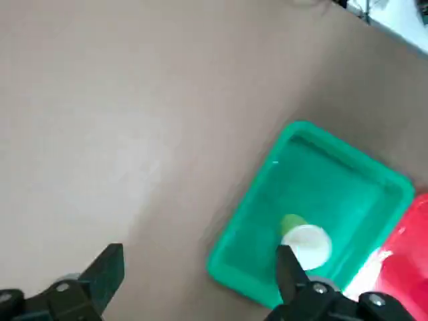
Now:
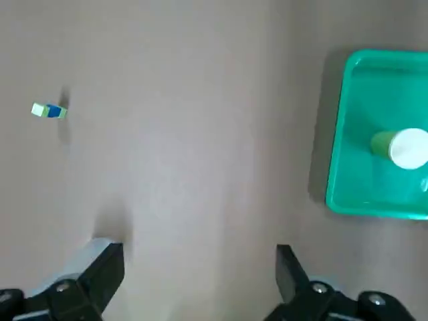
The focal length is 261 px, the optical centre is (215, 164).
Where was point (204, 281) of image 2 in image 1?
hidden
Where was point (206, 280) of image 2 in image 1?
hidden
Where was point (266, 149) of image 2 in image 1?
[174, 181]
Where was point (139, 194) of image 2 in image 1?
[15, 171]
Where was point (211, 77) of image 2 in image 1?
[147, 78]
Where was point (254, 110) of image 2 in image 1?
[178, 134]
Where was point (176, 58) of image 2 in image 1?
[117, 41]
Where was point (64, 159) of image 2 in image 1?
out of view
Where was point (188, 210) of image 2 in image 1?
[63, 211]
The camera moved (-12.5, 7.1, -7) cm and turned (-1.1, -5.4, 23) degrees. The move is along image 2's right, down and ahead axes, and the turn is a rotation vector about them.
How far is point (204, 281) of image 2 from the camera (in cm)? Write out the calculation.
In image 1: hidden, so can't triangulate
Estimated depth ≈ 59.8 cm
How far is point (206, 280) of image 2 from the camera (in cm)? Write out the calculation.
In image 1: hidden, so can't triangulate
Estimated depth ≈ 59.8 cm
